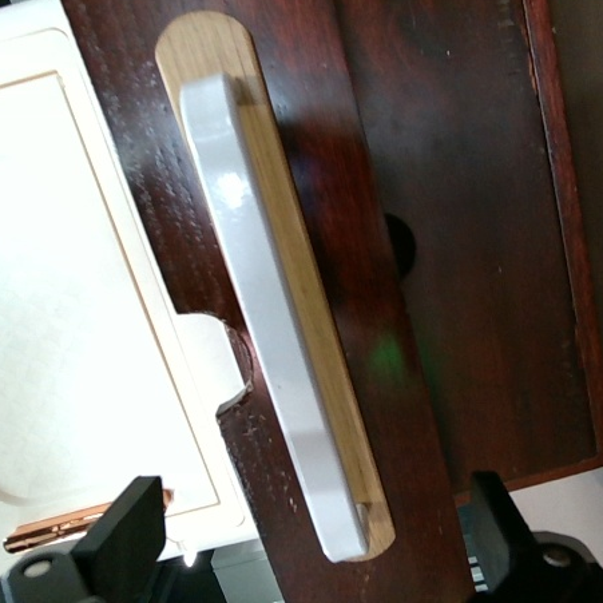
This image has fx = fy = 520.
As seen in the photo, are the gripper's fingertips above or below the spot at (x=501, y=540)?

above

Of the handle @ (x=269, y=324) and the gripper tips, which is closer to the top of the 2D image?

the handle @ (x=269, y=324)

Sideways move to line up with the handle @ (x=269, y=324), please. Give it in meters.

0.012 left

